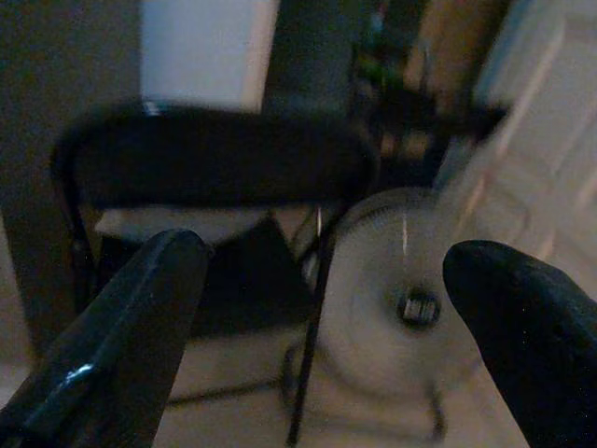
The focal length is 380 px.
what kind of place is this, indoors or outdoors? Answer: Indoors, in a dimly lit room
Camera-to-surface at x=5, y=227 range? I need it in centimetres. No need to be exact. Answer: In camera coordinates, the surface at x=5, y=227 has a depth of 53 cm.
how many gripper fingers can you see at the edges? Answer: Two
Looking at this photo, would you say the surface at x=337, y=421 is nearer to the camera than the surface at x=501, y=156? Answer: Yes
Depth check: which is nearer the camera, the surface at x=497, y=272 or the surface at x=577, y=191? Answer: Comparing how far the surface at x=497, y=272 and the surface at x=577, y=191 are from the camera, the nearer is the surface at x=497, y=272.
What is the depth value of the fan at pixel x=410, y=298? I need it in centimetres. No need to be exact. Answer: The fan at pixel x=410, y=298 has a depth from the camera of 71 cm.
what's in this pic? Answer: A dim, blurry indoor view of a dark metal-framed folding chair beside a round floor fan, with two black gripper fingers in the foreground.
